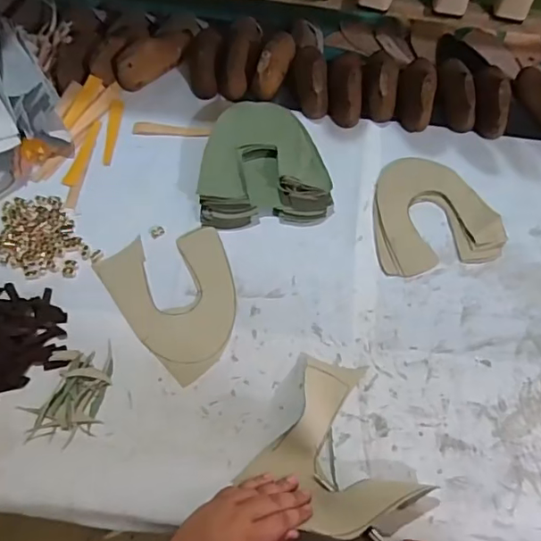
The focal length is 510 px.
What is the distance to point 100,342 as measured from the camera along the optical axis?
24.03 inches

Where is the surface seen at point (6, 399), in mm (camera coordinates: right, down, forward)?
(-296, 145, 578)

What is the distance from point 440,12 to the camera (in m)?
0.721

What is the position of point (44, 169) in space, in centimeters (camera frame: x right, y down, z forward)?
(-32.1, -14.4, 73.0)

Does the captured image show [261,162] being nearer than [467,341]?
No

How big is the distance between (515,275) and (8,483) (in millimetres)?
631

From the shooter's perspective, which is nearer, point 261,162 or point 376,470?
point 376,470

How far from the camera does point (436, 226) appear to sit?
69.2 centimetres

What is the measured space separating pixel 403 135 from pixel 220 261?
0.341m

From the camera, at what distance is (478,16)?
2.430ft

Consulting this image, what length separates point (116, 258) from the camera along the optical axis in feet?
2.173

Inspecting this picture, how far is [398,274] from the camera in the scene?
658mm

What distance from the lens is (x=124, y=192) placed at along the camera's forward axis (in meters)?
0.708

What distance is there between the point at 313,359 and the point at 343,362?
35 millimetres

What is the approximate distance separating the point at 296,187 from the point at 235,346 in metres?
0.215

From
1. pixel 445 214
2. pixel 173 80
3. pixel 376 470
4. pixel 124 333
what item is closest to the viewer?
pixel 376 470

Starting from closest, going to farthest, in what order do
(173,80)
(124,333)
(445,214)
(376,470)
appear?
(376,470), (124,333), (445,214), (173,80)

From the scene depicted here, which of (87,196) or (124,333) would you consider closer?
(124,333)

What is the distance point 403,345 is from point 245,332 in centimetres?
18.8

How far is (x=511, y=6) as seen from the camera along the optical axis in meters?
0.700

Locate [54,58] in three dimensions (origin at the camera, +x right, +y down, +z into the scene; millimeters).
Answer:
(-323, -318, 771)

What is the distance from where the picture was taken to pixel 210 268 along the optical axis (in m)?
0.653

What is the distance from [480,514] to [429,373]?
0.498ft
